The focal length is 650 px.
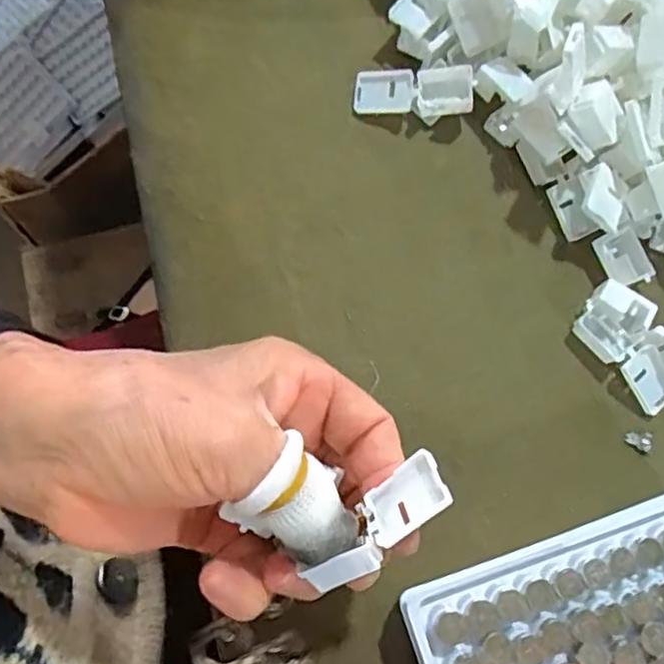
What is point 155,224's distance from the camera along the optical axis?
29.5cm

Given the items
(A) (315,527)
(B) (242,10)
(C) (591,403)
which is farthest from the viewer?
(B) (242,10)

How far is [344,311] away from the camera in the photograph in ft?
0.954

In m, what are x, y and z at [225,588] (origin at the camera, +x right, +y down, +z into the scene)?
(-0.033, 0.078, 0.199)

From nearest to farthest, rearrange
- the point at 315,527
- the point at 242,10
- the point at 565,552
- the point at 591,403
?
the point at 315,527 < the point at 565,552 < the point at 591,403 < the point at 242,10

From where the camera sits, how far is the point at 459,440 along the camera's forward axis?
0.921 feet

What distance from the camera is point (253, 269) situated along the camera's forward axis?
0.296m

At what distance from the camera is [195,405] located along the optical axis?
0.179m

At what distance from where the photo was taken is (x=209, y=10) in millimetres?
325

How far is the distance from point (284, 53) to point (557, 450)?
0.751 ft

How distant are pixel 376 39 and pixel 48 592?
29.7cm

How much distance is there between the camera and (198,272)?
293mm

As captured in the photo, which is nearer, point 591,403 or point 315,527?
point 315,527

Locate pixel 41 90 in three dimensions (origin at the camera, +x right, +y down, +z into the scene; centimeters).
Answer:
(-34.6, -28.8, 77.0)

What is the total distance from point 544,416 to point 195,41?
246mm

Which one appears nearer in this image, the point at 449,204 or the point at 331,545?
the point at 331,545

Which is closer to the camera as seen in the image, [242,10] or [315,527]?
[315,527]

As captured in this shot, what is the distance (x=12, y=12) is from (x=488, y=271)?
2.685ft

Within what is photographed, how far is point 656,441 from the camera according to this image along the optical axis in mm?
287

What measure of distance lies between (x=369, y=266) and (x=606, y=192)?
0.110 meters

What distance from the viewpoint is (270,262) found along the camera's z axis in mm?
297

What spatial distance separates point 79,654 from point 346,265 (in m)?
0.200

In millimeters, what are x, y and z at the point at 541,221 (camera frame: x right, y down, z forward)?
(99, -53, 308)
